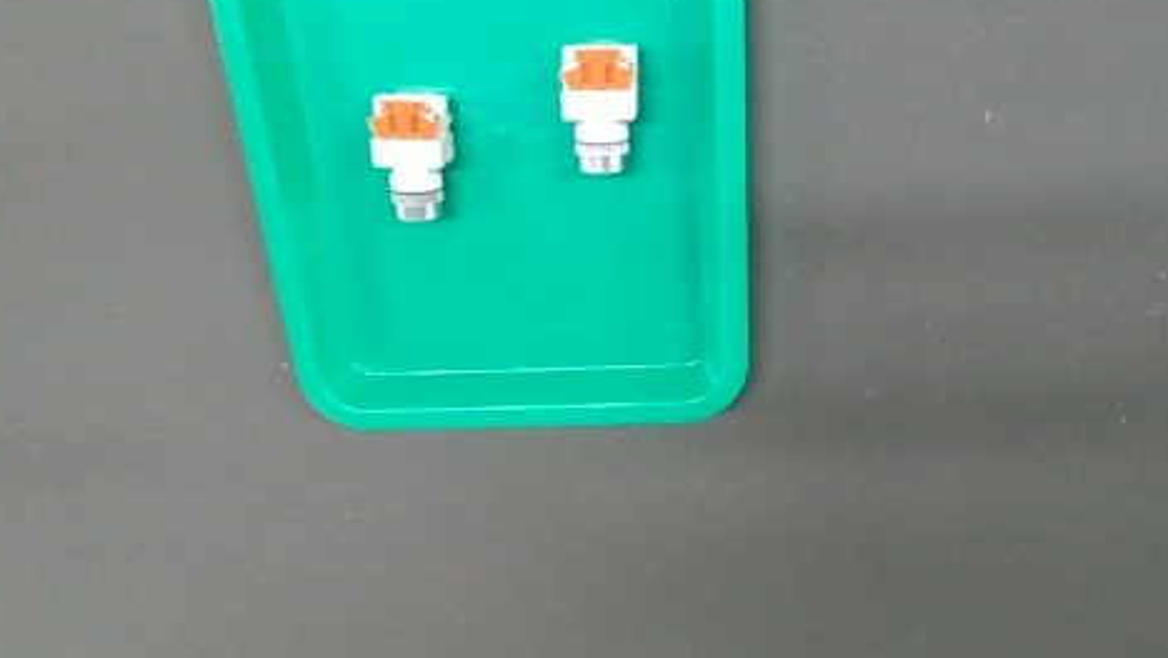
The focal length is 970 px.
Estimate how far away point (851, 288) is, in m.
0.546
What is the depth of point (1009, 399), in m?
0.565
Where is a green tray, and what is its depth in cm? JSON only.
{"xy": [568, 298], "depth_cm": 56.4}
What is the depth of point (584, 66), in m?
0.481
